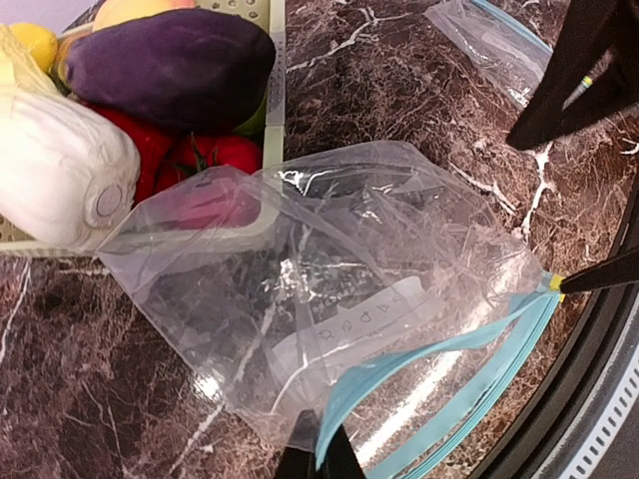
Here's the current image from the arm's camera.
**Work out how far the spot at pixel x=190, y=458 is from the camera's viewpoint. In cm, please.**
About 22.3 cm.

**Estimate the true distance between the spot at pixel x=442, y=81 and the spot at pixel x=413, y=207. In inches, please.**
About 5.3 in.

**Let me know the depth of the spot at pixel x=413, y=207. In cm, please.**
About 25.5 cm.

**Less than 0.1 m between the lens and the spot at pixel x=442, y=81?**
No.

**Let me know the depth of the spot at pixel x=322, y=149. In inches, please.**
10.7 in or so.

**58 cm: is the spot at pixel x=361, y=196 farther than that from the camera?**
No.

